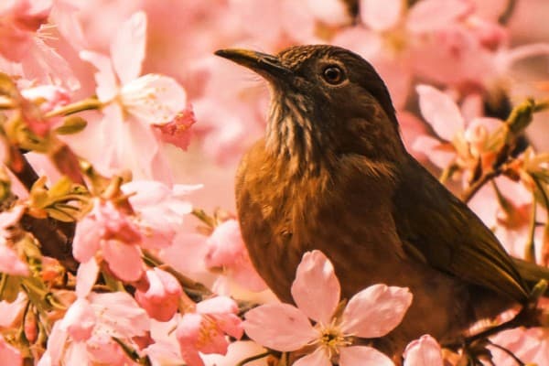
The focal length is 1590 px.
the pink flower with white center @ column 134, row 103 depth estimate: 413 millimetres.
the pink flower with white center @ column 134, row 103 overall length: 40 millimetres.
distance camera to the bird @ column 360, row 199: 512 millimetres.
